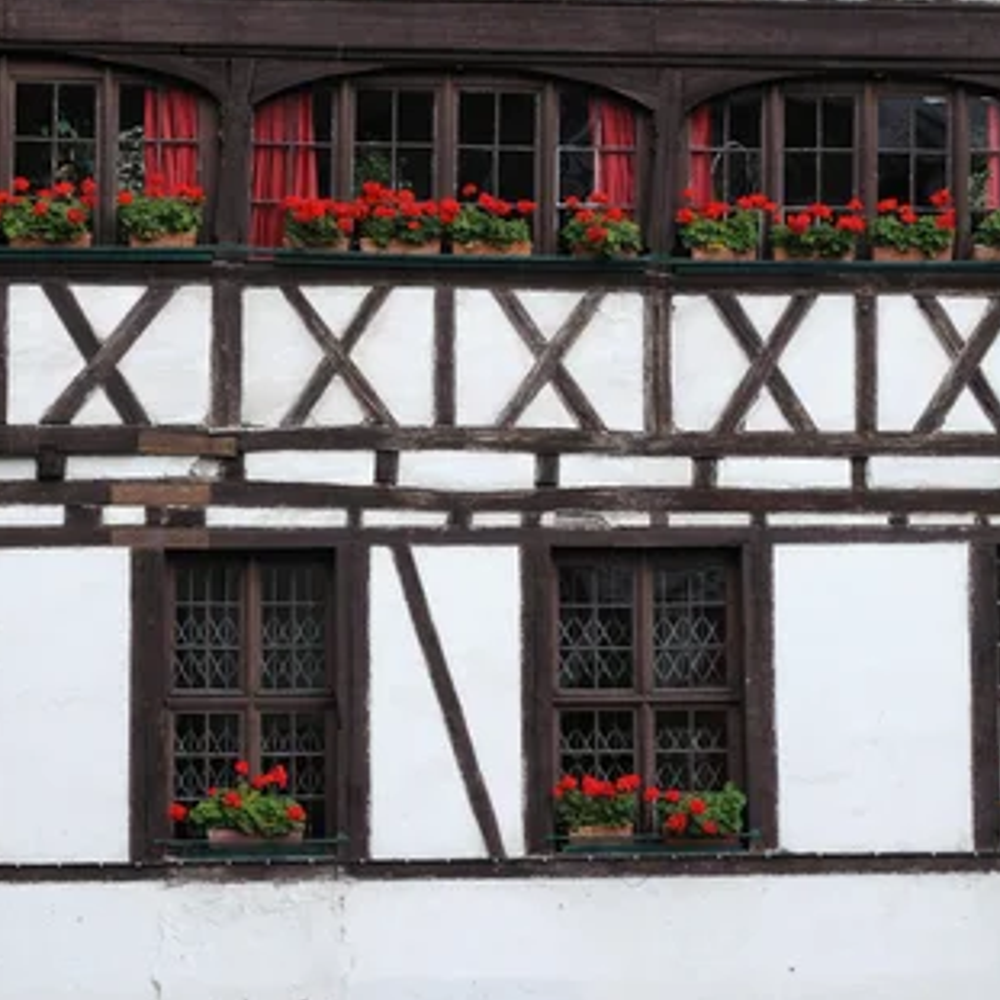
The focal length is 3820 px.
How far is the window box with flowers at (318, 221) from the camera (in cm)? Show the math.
Edge pixels: (282, 224), (354, 224)
Physical span: about 37.2 cm
Span in pixels = 354 - 282 = 72 px
Depth = focal length * physical span / span in pixels = 3820 * 37.2 / 72 = 1973.7 cm
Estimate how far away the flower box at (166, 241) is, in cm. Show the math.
Edge pixels: (127, 243), (198, 239)
Physical span: about 36.4 cm
Span in pixels = sqrt((198 - 127)^2 + (243 - 239)^2) = 71 px
Depth = focal length * physical span / span in pixels = 3820 * 36.4 / 71 = 1958.4 cm
